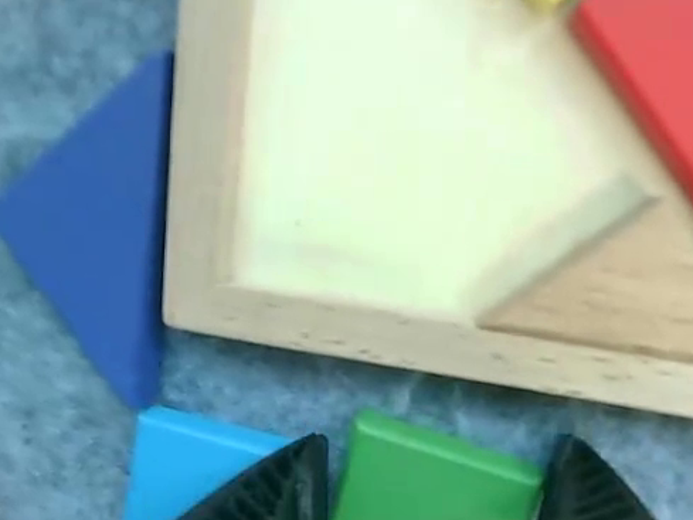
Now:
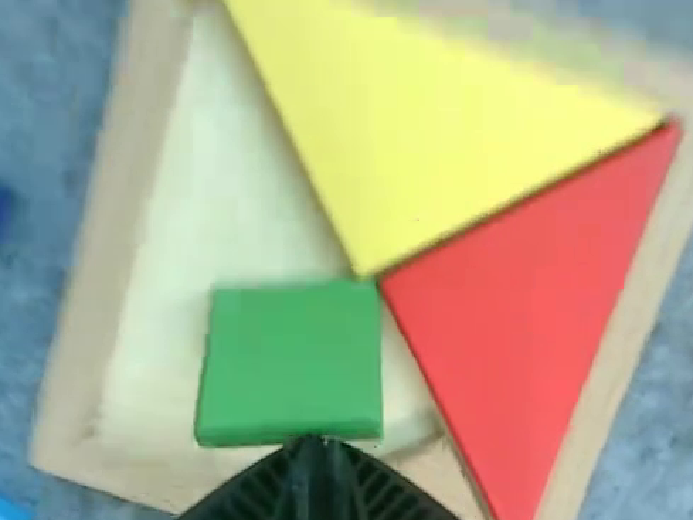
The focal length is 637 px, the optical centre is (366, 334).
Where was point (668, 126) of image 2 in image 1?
out of view
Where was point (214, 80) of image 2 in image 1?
out of view
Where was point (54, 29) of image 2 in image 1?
out of view
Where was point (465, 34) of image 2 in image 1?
out of view
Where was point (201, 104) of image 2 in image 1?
out of view
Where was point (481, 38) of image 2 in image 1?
out of view
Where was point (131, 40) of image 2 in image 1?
out of view
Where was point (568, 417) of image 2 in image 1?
out of view
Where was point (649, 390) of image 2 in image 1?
out of view
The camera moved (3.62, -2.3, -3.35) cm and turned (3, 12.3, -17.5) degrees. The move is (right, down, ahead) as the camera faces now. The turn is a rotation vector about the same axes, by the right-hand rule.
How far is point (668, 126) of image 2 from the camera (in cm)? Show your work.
Same point in image 1: out of view, so can't triangulate
Estimated depth ≈ 13.2 cm
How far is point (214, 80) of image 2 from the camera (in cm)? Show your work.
Same point in image 1: out of view, so can't triangulate
Estimated depth ≈ 13.6 cm
